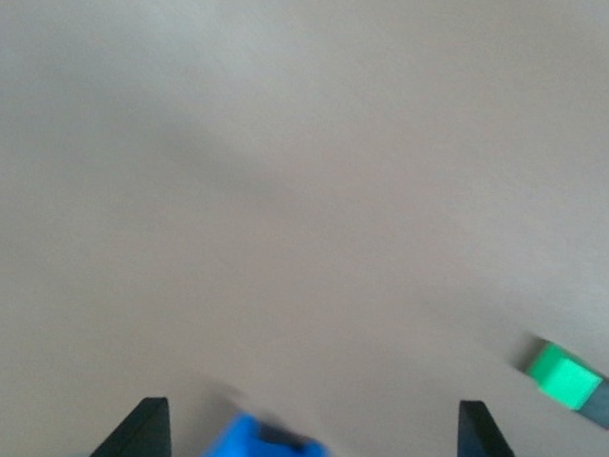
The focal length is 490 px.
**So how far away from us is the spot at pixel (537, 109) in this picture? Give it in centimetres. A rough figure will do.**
39 cm

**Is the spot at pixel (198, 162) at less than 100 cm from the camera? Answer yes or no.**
yes

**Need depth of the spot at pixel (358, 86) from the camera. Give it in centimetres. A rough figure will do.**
41 cm

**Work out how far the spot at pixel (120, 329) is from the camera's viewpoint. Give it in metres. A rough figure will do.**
0.46 m

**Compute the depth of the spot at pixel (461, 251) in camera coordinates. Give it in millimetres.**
411 mm

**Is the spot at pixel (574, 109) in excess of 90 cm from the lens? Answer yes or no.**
no

